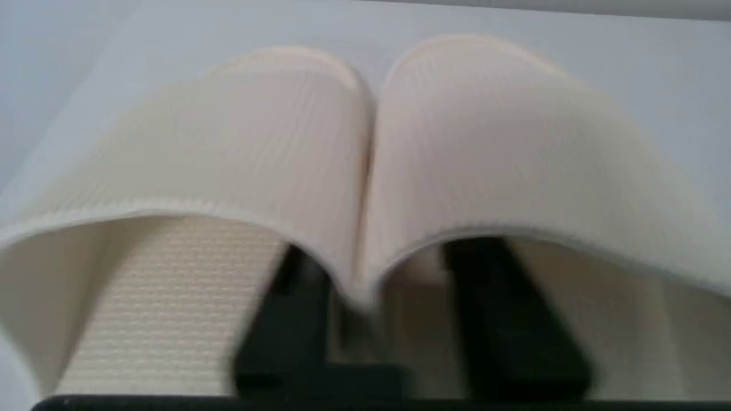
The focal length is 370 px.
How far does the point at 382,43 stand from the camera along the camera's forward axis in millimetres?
216

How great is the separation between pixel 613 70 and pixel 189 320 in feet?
0.769

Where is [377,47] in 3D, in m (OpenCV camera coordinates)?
(0.008, -0.090, 0.215)

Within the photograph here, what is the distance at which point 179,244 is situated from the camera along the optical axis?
5.54 inches

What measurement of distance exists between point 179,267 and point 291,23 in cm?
16.4

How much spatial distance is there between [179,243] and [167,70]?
125 millimetres

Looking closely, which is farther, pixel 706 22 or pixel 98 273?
pixel 706 22

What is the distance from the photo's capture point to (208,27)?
0.231 meters

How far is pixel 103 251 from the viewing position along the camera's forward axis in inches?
5.18

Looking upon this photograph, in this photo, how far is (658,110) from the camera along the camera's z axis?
0.603ft

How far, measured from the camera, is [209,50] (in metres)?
0.219

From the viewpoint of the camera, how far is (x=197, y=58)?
216mm

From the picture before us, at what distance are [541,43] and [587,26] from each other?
0.094 feet

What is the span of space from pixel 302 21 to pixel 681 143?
0.211 meters

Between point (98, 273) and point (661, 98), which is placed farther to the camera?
point (661, 98)

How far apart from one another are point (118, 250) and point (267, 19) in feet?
0.541

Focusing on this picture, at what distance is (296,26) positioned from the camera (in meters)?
0.227

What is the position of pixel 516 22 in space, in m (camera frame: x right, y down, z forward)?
(0.089, -0.105, 0.217)

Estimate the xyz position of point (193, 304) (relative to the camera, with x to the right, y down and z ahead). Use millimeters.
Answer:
(-59, 35, 131)

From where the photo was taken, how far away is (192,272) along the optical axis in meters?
0.136
